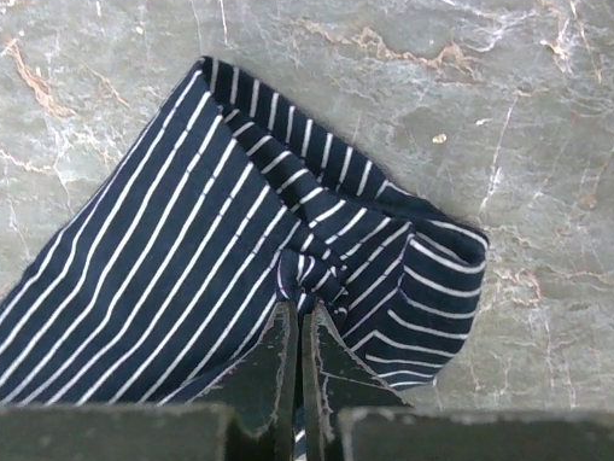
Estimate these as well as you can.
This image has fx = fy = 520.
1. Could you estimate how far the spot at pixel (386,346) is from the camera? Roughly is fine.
Maybe 6 in.
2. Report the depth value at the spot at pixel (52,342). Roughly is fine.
About 7 in from the camera.
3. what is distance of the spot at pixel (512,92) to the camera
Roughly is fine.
That's 6 in.
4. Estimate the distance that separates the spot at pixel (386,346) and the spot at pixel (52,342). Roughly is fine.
4 in
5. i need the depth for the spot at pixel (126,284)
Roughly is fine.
Close to 6 in.
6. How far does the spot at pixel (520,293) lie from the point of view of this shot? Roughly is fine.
Close to 6 in.
